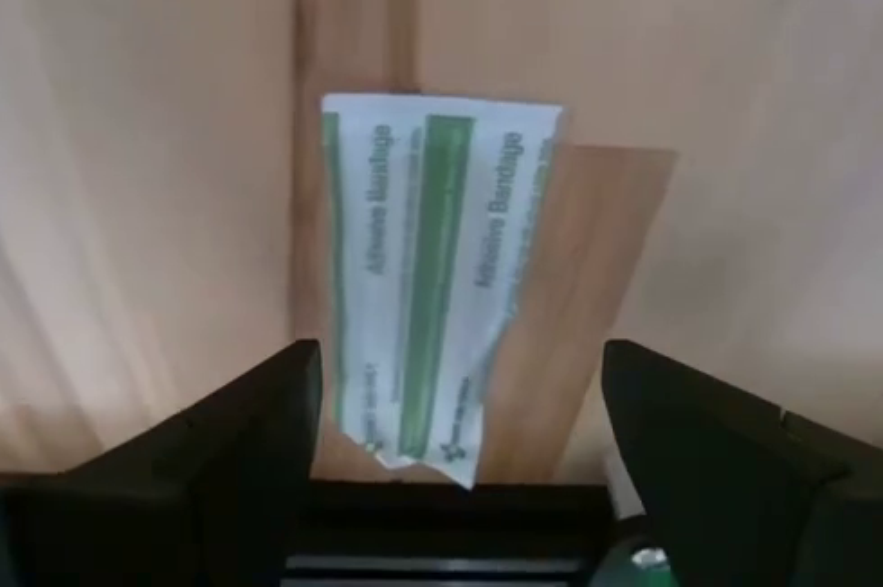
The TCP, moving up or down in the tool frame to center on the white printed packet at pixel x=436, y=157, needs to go 4 cm up.
